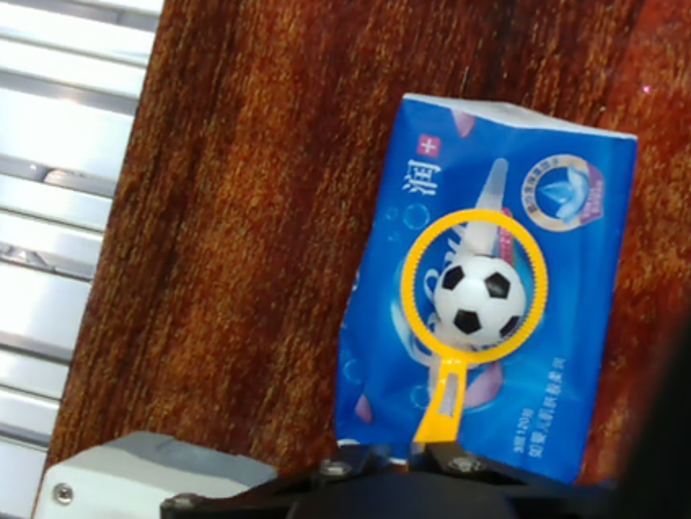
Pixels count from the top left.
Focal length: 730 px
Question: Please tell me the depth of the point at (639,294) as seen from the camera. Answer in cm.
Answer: 31.7 centimeters.

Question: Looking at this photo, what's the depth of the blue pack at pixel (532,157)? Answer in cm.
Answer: 28.8 centimeters.

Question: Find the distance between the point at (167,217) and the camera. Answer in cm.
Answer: 34.8 centimeters.

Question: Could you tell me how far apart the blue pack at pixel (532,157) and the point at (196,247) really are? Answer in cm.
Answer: 15.7 centimeters.

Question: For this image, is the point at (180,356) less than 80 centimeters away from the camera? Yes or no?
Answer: Yes.

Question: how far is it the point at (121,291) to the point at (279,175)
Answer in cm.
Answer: 9.0 centimeters.

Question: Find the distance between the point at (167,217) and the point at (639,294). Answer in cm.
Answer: 21.7 centimeters.

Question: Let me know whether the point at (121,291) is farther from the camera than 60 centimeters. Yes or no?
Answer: No.

